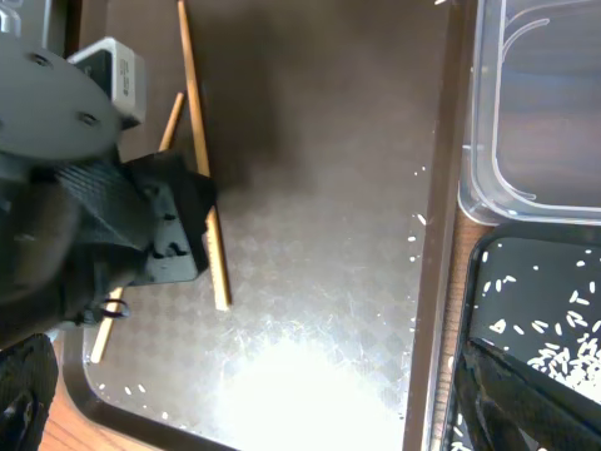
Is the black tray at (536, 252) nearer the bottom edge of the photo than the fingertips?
no
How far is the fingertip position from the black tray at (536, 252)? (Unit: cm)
20.9 centimeters
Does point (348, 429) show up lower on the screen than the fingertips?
yes
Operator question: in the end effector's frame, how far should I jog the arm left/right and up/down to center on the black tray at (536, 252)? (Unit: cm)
16.0 centimeters to the right and 3.8 centimeters down
